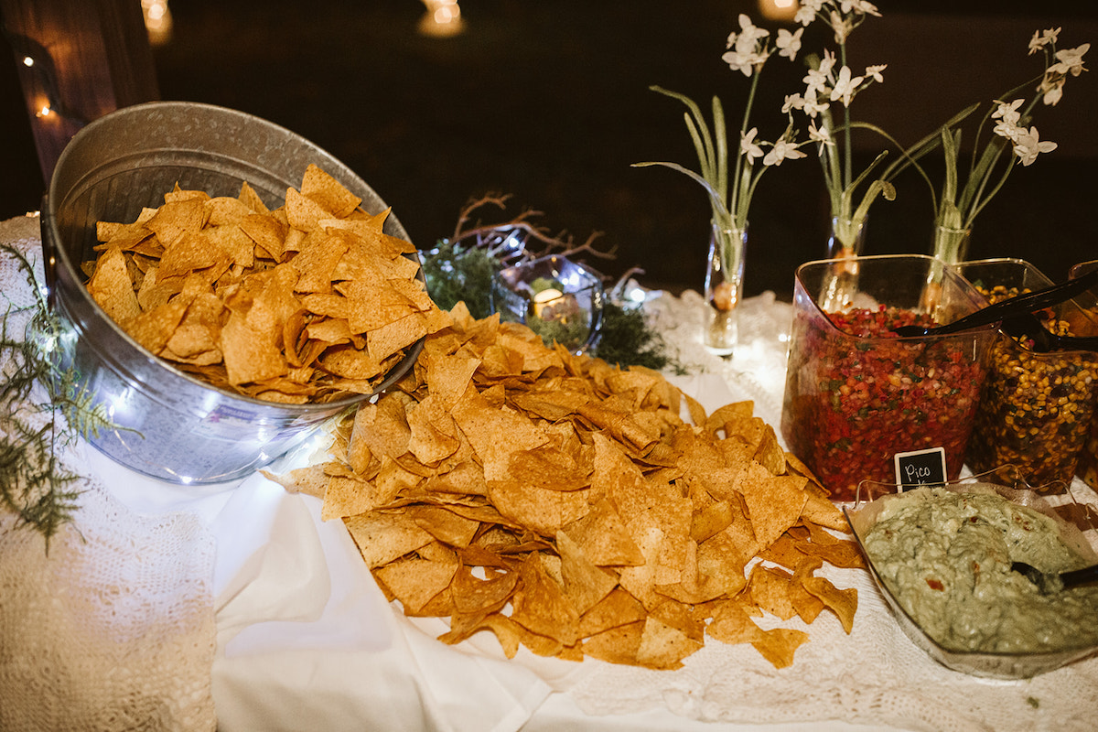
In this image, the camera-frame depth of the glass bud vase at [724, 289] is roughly 133.8 cm.
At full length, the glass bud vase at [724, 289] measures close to 15.3 cm.
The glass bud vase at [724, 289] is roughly 4.5 cm across.
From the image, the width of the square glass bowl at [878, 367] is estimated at 18.1 cm.
